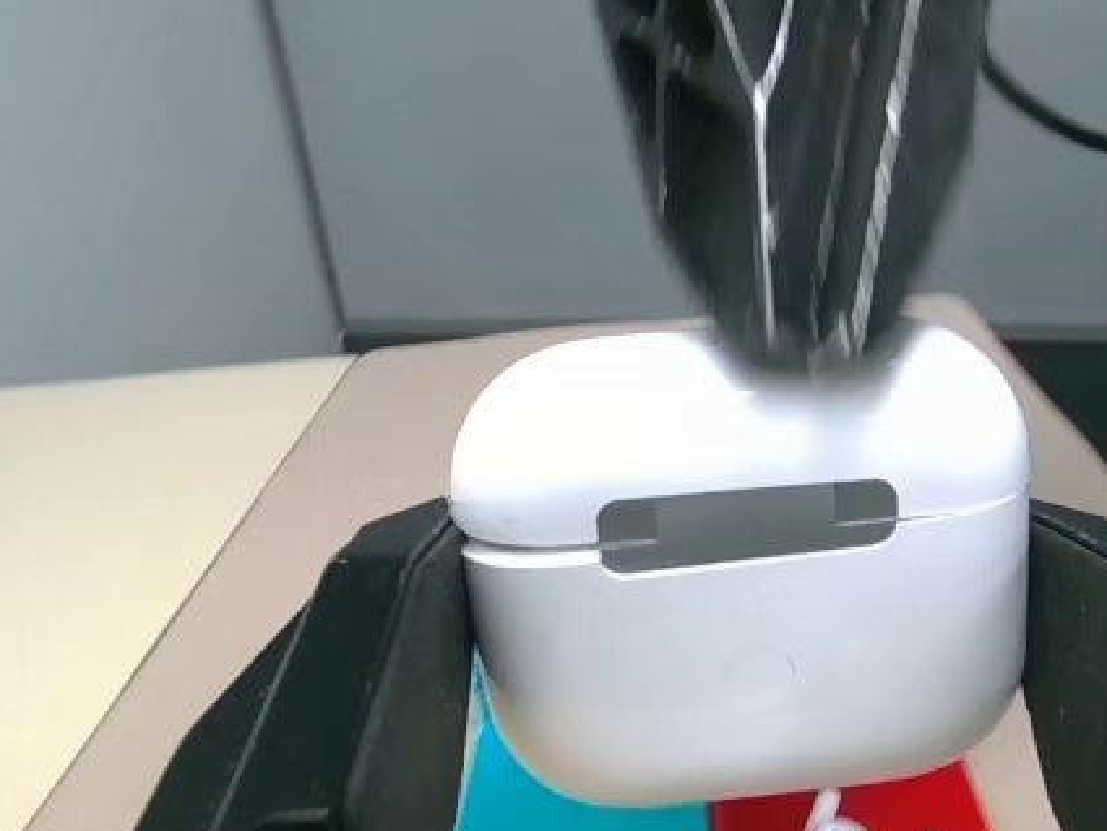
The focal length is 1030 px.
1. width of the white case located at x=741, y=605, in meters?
Roughly 0.048 m.
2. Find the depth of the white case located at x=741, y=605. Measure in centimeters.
Roughly 8.5 cm.
